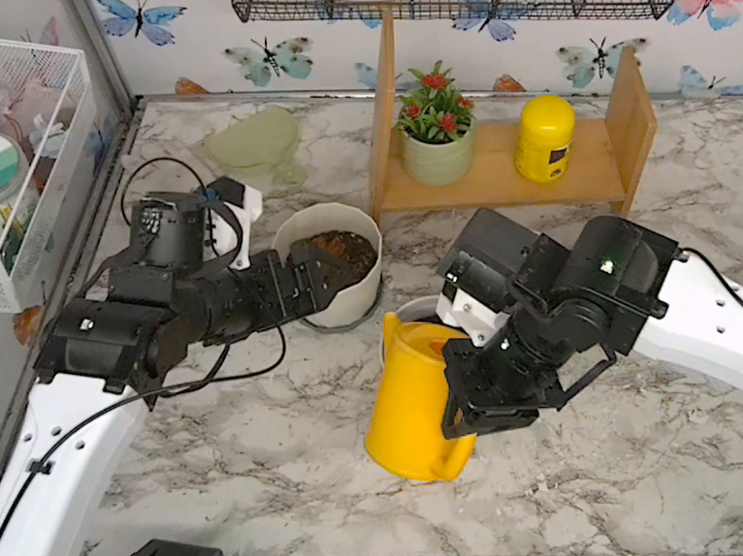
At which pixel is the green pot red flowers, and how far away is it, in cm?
(436, 120), 93.8 cm
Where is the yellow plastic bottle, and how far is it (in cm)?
(547, 123), 95.9 cm
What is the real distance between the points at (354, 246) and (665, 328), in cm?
55.6
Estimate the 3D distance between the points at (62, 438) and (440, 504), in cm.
49.8
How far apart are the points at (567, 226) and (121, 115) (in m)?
0.78
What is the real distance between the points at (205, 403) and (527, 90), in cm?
71.3
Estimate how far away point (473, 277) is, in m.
0.55
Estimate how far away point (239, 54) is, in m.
1.21
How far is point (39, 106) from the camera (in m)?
0.80
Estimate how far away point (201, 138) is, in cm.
118.2
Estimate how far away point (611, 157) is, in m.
1.05
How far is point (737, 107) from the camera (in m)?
1.24
